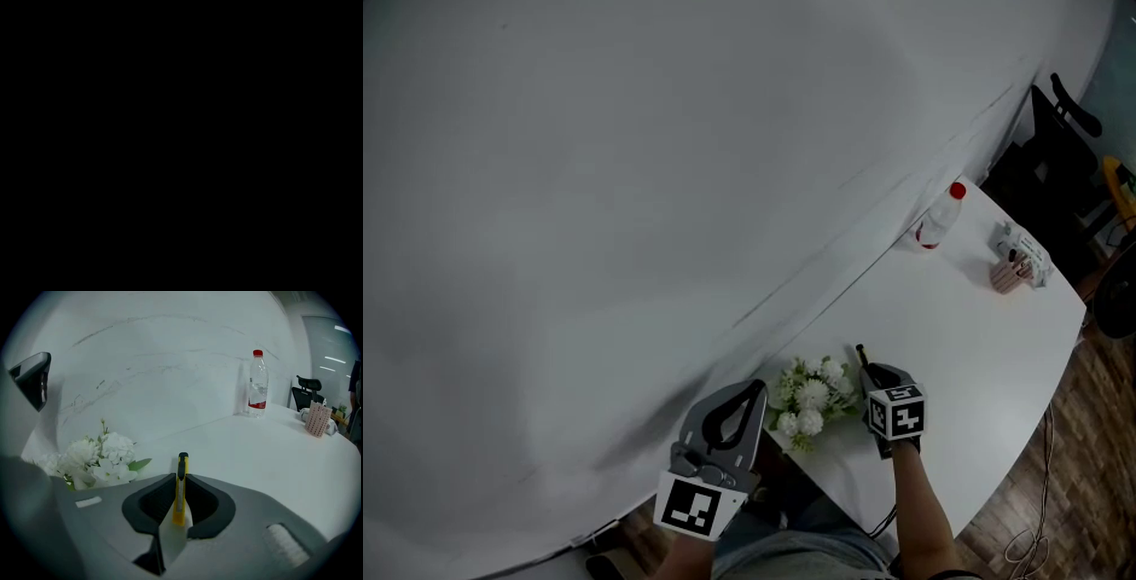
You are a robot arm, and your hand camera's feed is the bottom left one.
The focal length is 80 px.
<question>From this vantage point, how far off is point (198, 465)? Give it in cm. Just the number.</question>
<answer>14.7</answer>
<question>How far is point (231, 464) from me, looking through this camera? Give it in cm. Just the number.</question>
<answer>13.3</answer>
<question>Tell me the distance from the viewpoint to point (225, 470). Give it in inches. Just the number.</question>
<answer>5.0</answer>
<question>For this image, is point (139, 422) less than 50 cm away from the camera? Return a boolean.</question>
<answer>True</answer>
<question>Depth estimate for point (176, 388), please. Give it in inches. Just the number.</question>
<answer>7.5</answer>
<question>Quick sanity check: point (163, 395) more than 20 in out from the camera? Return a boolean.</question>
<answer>False</answer>
